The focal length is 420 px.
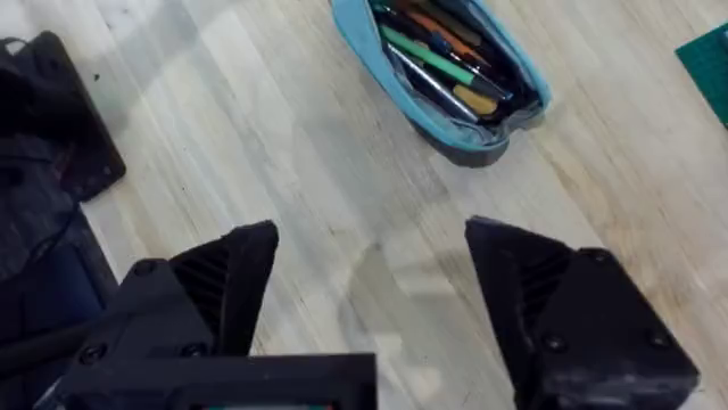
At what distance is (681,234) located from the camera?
1.199ft

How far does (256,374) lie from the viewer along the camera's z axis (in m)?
0.094

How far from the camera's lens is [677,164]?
36.9 centimetres

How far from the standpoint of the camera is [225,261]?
0.485 ft

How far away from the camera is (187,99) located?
1.507ft

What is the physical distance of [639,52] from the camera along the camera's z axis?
38.0cm

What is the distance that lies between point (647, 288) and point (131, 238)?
1.707 feet

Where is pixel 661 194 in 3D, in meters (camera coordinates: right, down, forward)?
(0.261, -0.004, 0.370)

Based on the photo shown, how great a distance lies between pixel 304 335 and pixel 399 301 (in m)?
0.104

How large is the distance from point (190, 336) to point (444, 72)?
1.063 feet

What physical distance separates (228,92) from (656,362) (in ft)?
1.455

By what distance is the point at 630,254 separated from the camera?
0.372 m

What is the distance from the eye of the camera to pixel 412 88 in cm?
36.7

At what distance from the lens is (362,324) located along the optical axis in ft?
1.348

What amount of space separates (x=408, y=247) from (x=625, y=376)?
311 mm

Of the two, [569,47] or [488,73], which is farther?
[569,47]

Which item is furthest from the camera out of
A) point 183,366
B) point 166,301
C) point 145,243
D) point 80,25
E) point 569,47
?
point 80,25

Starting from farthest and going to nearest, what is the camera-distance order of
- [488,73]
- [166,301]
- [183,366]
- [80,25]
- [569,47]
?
[80,25] > [569,47] > [488,73] > [166,301] > [183,366]

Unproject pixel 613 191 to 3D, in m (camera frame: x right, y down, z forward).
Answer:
(0.222, -0.006, 0.377)

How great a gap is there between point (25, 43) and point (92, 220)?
0.227 meters

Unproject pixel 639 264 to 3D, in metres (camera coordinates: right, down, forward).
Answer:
(0.241, 0.059, 0.370)

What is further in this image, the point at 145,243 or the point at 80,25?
the point at 80,25
